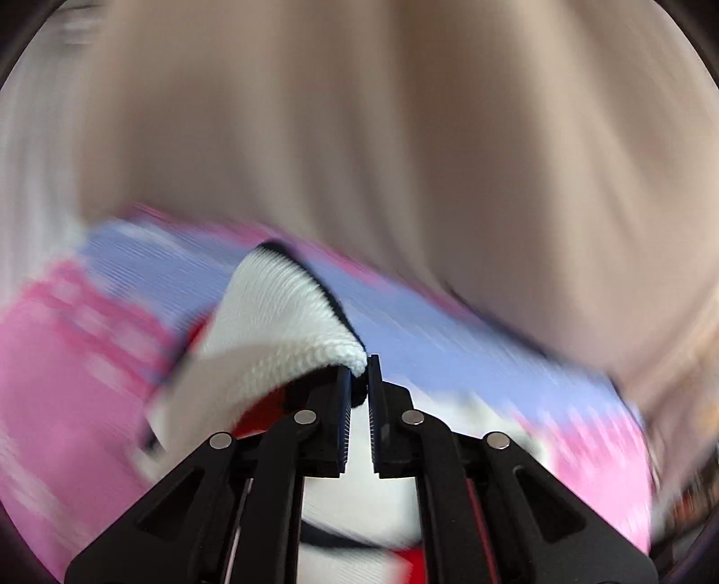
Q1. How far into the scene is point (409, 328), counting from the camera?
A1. 0.399 m

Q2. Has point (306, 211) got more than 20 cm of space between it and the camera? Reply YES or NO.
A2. YES

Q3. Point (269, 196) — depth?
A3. 0.437 m

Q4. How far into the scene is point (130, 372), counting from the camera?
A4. 0.214 m

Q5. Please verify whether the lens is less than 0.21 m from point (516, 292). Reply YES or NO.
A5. NO

